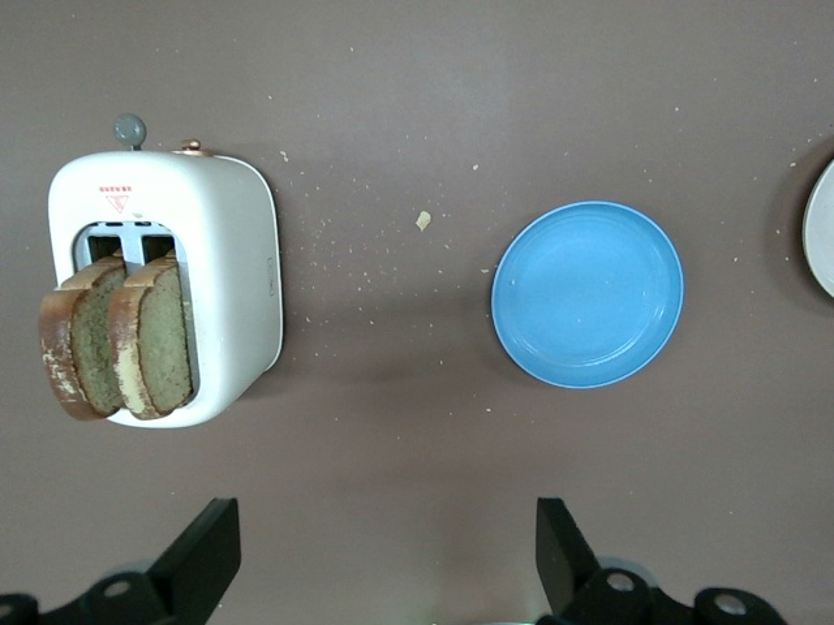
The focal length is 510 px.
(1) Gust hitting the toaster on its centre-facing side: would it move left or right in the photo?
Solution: left
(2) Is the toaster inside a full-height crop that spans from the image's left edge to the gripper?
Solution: yes
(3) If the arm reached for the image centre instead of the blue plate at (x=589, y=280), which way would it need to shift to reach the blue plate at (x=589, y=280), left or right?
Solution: right
